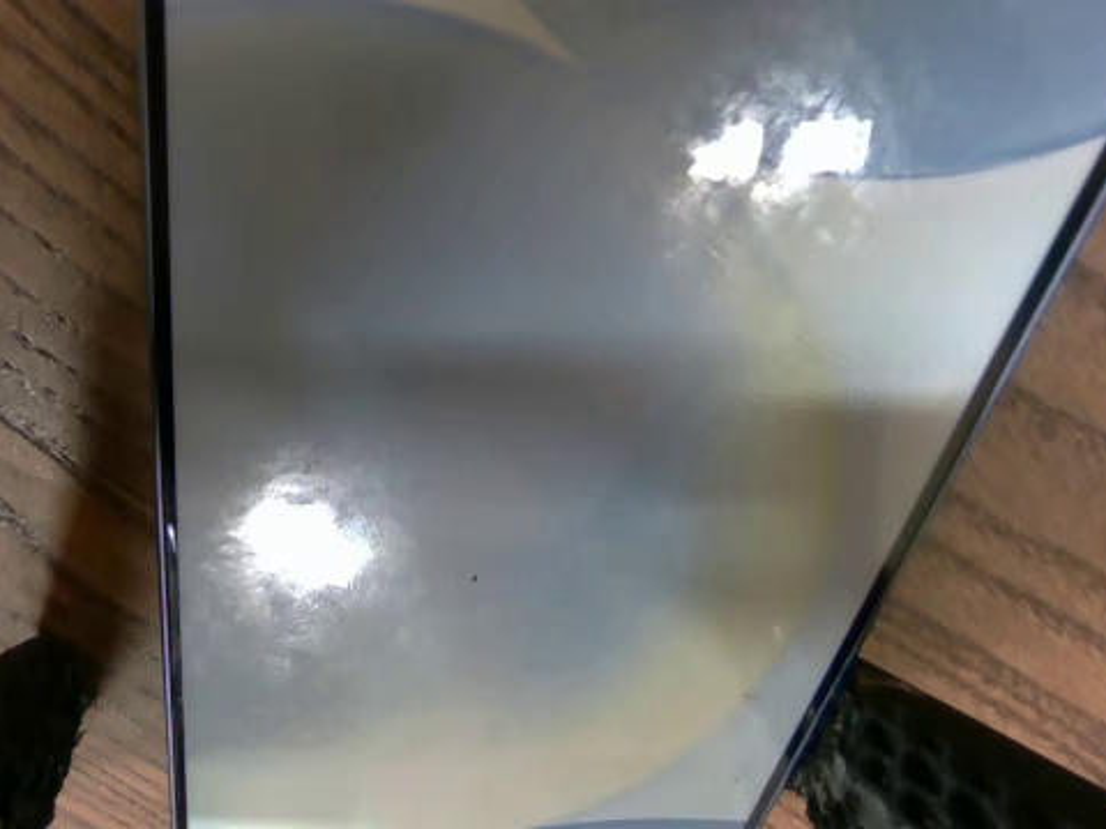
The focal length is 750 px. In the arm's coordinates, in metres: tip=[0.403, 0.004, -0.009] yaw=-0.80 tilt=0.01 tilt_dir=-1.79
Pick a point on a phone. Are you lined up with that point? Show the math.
Phone: at (607, 261)
Going straight down, the gripper lands at: (435, 680)
Error right in the picture ≈ 0.016 m
Error up in the picture ≈ 0.054 m
Picture right, in the arm's axes = (cos(yaw), sin(yaw)) = (cos(-0.80), sin(-0.80)) = (0.697, -0.717)
Picture up, in the arm's axes = (-sin(yaw), cos(yaw)) = (0.717, 0.697)
Move = error right × picture right + error up × picture up = 0.016 × (0.697, -0.717) + 0.054 × (0.717, 0.697) = (0.050, 0.026) m
Target = tip + move = (0.403, 0.004) + (0.050, 0.026) = (0.453, 0.030) m
Length of the move = √(0.050² + 0.026²) = 0.056 m
Lined up (within 0.02 m)? 0.056 ≥ 0.02, so no
